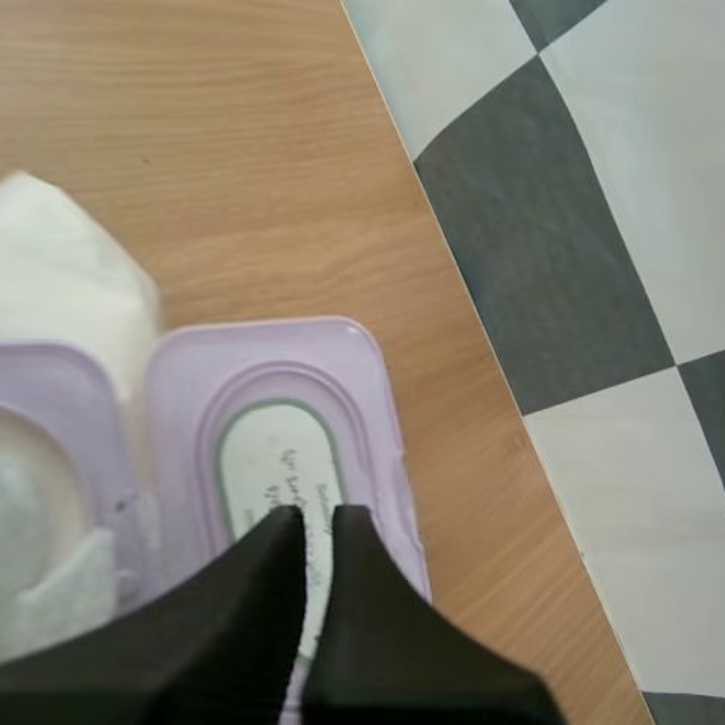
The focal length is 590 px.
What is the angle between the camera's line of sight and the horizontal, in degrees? About 55 degrees.
